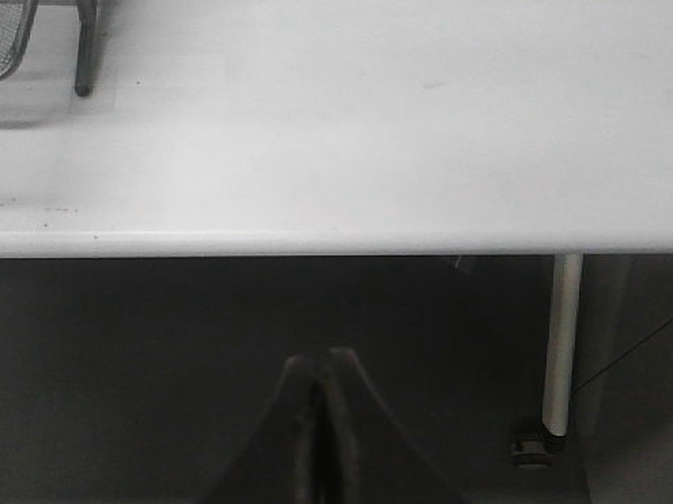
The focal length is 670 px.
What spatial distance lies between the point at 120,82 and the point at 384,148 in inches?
7.47

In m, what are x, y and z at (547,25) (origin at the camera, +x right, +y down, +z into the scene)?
(0.160, -0.172, 0.510)

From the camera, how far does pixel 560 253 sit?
1.433ft

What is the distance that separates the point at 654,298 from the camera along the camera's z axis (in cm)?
76.9

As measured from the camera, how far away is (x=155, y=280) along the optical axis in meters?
1.142

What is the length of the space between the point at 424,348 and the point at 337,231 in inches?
29.91

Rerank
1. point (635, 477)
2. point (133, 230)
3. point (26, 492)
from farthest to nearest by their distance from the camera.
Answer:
point (26, 492) → point (635, 477) → point (133, 230)

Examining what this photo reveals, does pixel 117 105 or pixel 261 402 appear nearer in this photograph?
pixel 117 105

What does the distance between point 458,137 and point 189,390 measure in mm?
778

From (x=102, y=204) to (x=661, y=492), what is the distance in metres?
0.702

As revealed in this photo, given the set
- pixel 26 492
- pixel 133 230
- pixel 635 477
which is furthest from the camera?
pixel 26 492

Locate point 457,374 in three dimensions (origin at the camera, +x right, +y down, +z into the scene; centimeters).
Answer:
(20.0, 20.2, 113.0)

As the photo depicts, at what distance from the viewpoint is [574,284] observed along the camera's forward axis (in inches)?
37.09

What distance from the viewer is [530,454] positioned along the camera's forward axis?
1068 millimetres

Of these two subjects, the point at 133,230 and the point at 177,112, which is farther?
the point at 177,112

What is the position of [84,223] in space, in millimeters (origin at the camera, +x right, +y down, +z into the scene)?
(-155, -18, 410)

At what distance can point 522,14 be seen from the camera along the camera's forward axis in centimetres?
51.4

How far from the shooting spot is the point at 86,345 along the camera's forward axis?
43.98 inches

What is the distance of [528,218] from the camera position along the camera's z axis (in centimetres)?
43.3

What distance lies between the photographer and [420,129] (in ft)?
1.505

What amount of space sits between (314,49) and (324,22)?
29mm

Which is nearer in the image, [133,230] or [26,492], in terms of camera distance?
[133,230]

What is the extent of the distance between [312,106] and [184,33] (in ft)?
0.376
